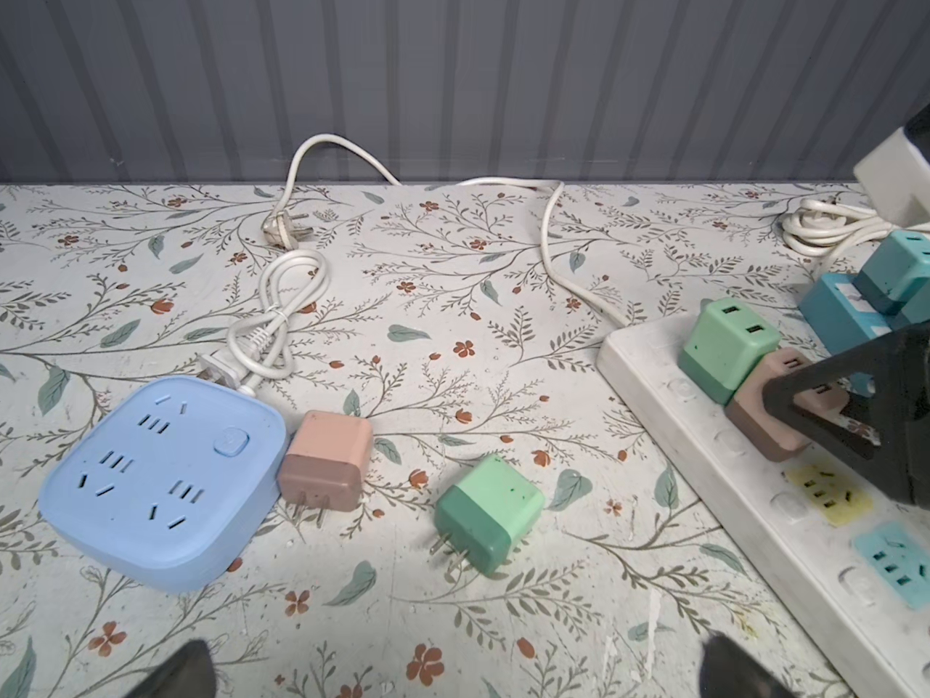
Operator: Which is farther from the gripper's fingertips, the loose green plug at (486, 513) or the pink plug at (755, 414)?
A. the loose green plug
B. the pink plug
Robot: B
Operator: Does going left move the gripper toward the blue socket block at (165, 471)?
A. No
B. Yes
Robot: B
